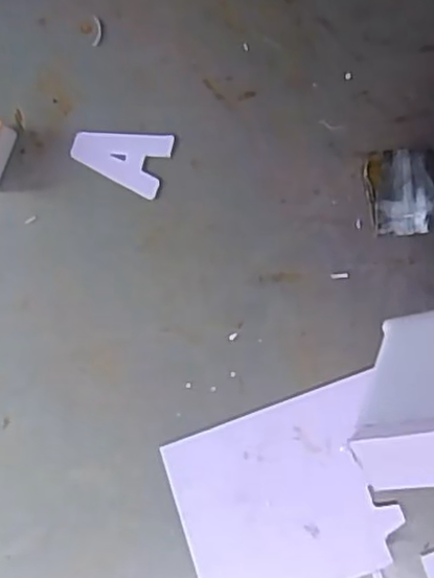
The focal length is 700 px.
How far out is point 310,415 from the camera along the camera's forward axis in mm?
584

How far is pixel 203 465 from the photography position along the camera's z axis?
1.936 ft

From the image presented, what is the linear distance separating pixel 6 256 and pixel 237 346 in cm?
21.1

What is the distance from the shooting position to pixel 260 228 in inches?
23.40

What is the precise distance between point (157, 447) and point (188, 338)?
89mm

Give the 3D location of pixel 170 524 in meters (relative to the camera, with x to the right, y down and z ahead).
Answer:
(-0.035, 0.182, 0.595)

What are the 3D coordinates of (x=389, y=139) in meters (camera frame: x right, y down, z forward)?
(0.151, -0.131, 0.588)

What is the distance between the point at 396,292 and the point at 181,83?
0.262m

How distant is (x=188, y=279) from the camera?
1.952 feet

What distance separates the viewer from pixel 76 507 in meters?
0.598

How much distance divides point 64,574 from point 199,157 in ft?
1.141

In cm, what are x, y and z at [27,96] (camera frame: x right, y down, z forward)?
(-17.0, -17.4, 61.9)

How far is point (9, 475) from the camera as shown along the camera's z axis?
1.977ft

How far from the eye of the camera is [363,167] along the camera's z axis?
1.898 ft

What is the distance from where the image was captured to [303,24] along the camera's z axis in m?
0.595

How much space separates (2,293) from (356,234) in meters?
0.303

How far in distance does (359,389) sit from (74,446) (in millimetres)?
235

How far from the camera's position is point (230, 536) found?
23.22 inches
